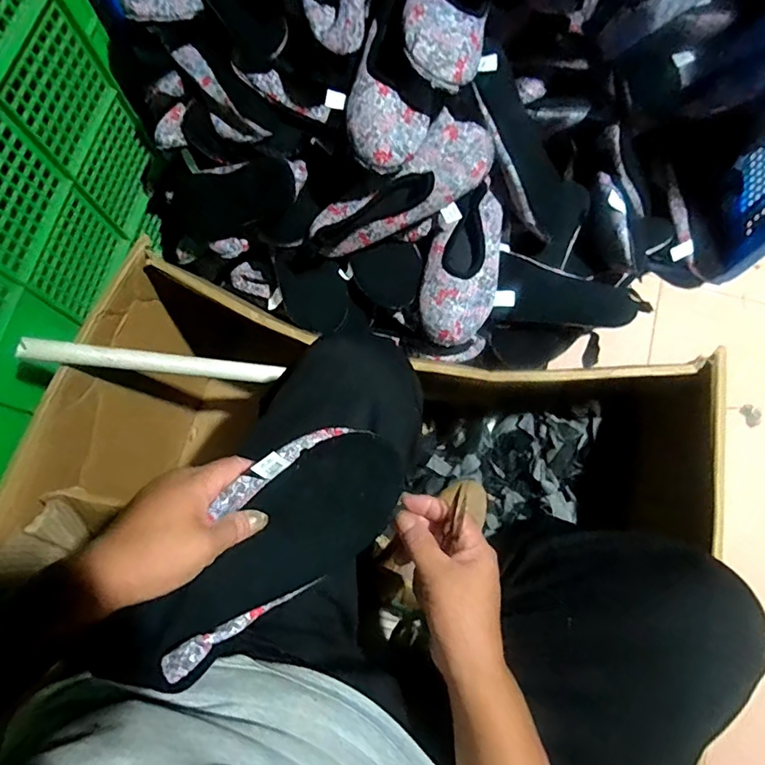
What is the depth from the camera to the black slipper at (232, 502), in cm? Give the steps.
Edges: (375, 434), (168, 684)
Real size across the line of sight ≈ 23.5 cm
Size in the image = √((375 - 168)² + (684 - 434)²) = 325 px
Focal length ≈ 500 px
Distance from the camera = focal length × real size / size in the image = 500 × 23.5 / 325 = 36.2 cm
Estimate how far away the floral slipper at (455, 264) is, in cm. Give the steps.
Edges: (486, 180), (450, 347)
Real size across the line of sight ≈ 22.9 cm
Size in the image = √((486 - 450)² + (347 - 180)²) = 171 px
Distance from the camera = focal length × real size / size in the image = 500 × 22.9 / 171 = 67.0 cm
